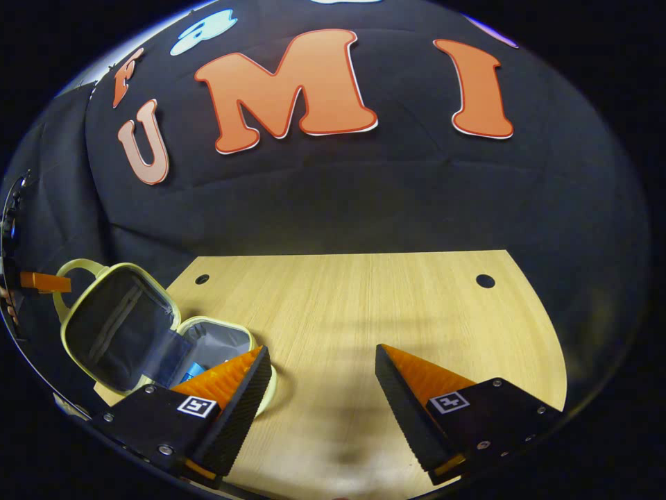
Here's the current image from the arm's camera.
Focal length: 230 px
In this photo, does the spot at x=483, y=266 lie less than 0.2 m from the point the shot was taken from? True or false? False.
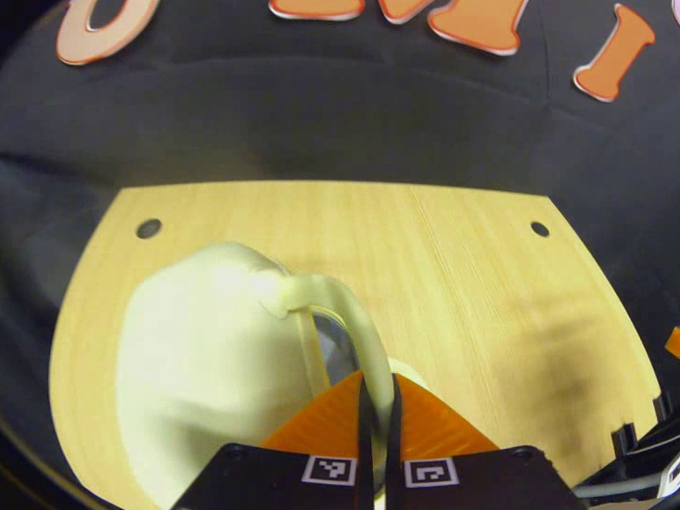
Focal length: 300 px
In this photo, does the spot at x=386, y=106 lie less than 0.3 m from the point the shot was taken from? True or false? False.
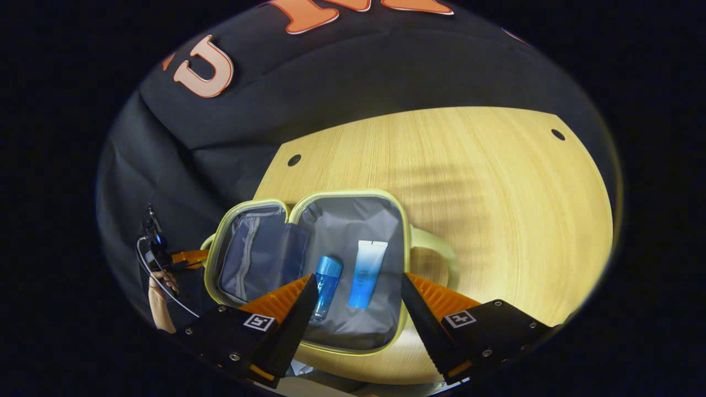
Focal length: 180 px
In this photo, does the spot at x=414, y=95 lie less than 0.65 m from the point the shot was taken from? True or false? True.
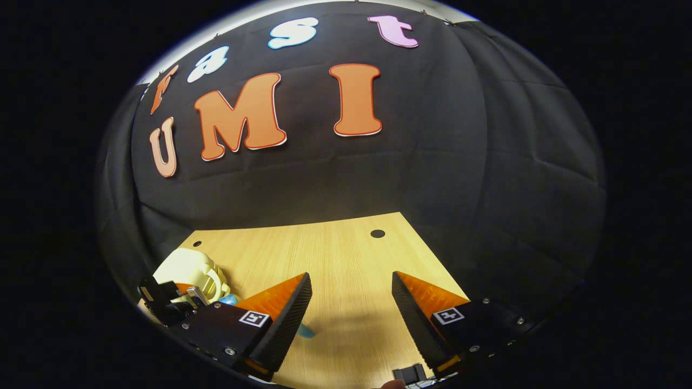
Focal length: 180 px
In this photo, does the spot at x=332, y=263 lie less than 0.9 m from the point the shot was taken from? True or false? True.
